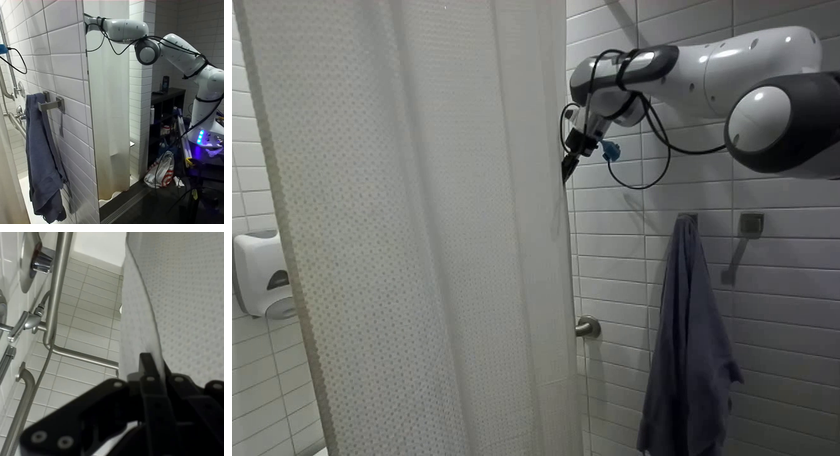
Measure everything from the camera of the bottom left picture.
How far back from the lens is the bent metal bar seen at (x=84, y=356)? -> Approximately 3.8 ft.
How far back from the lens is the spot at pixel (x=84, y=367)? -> Approximately 4.0 ft.
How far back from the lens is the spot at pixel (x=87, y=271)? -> Approximately 5.1 ft.
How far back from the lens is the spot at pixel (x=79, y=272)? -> Approximately 5.0 ft.
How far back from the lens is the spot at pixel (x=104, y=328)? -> Approximately 4.4 ft.
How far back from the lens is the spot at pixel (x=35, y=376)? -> Approximately 3.5 ft.
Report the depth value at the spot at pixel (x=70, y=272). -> Approximately 4.9 ft.
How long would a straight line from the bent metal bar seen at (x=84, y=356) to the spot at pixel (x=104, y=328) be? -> Approximately 0.8 ft.
